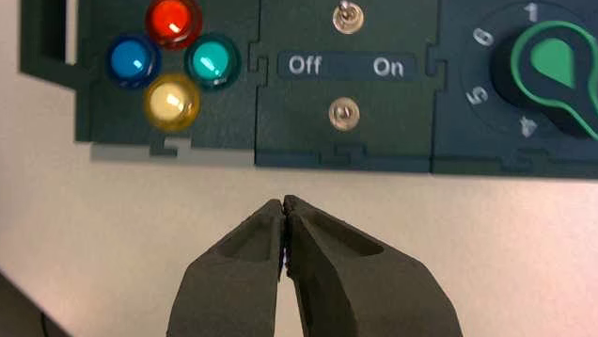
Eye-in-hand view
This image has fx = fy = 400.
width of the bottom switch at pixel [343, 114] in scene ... 1.7 centimeters
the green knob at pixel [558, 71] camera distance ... 19.4 centimeters
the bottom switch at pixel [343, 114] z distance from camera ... 22.3 centimeters
